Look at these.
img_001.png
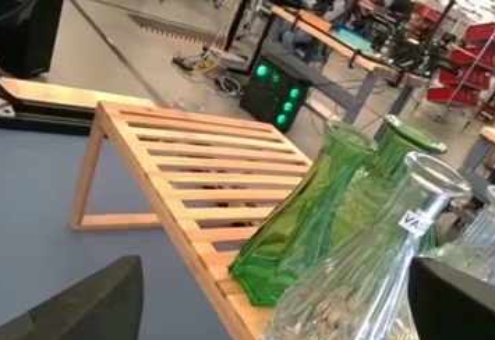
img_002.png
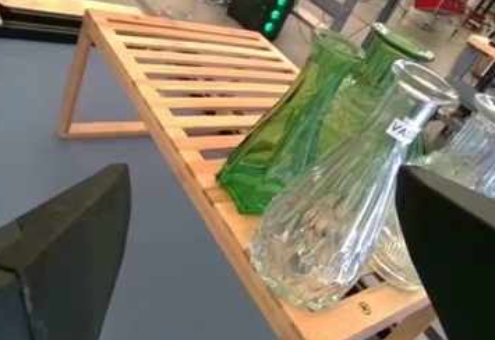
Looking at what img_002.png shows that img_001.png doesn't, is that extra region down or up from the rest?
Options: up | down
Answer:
down
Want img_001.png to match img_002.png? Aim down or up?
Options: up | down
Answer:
down
